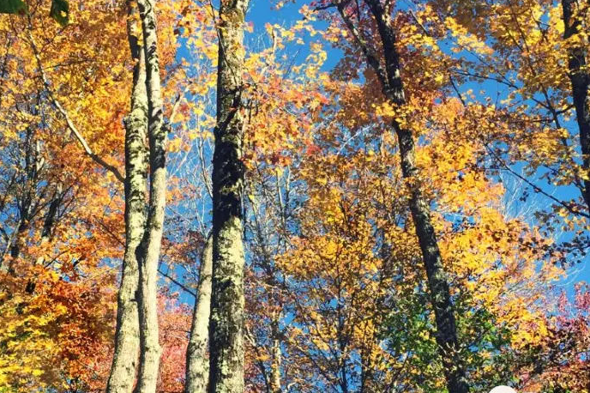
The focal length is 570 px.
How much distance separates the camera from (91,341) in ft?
63.3

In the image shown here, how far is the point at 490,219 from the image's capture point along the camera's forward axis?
14.5 m

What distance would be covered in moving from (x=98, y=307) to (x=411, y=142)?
12791 mm

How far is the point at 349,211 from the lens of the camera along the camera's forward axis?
11.8 meters

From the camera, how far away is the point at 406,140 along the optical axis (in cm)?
1150

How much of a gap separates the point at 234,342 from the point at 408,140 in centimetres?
681

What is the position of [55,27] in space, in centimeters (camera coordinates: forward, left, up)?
(1439, 611, 431)

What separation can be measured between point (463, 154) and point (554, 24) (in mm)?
3314

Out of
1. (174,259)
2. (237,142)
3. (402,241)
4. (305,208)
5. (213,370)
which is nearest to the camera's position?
(213,370)

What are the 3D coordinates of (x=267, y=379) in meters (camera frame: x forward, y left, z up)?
(15.37, 0.75, -4.90)

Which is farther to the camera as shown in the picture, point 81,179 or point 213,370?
point 81,179

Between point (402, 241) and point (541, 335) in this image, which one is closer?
point (541, 335)

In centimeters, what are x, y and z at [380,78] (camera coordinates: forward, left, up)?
(1206, -181, 251)

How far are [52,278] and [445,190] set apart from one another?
1218cm

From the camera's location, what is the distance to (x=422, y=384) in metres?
9.77

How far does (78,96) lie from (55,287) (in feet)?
22.6

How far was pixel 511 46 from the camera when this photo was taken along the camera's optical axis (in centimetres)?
1040

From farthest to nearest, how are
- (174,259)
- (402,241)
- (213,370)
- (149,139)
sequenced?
1. (174,259)
2. (402,241)
3. (149,139)
4. (213,370)

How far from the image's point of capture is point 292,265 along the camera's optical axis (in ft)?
38.2

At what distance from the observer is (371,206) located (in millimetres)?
12054

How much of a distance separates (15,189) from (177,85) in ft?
26.5

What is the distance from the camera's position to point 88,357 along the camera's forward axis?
1910cm

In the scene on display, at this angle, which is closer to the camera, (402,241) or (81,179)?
(402,241)
